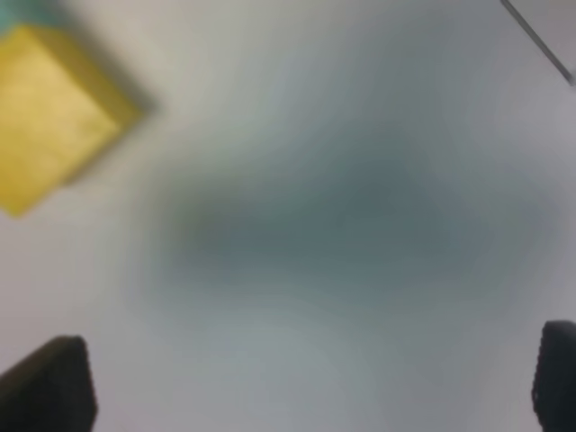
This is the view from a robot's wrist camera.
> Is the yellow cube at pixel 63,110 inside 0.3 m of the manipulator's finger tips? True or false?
True.
